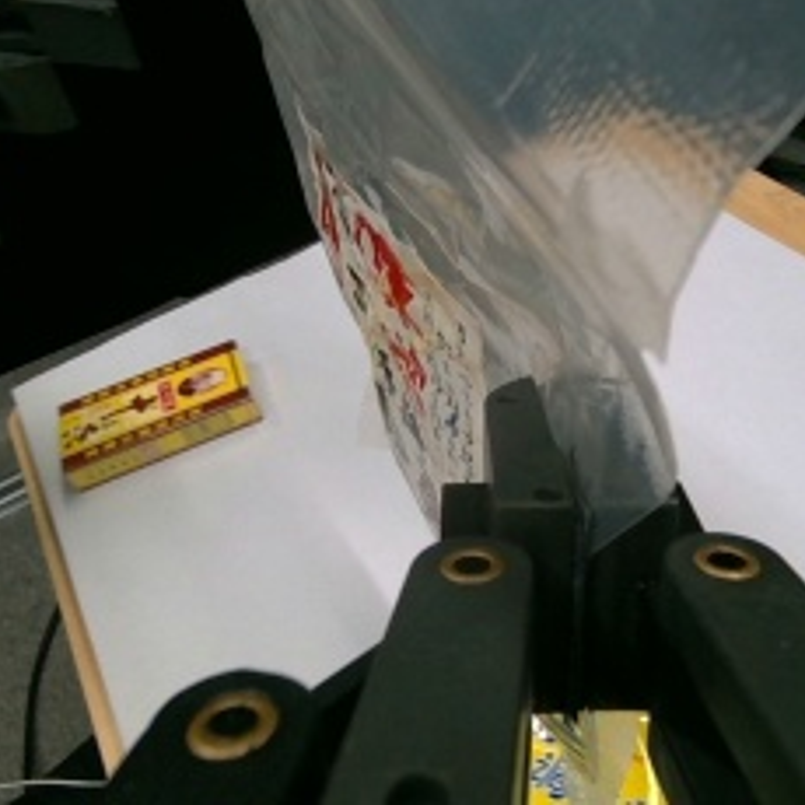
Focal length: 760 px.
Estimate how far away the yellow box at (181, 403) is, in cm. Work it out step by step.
Physical size ≈ 12.1 cm
Opposite edges: (59, 452), (248, 377)
Apparent size = √((248 − 59)² + (452 − 377)²) = 203 px
Distance = focal length × physical size ÷ apparent size = 760 × 12.1 ÷ 203 = 45.3 cm
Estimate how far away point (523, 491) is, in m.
0.081
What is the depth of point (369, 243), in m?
0.169
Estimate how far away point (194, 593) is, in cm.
41.5
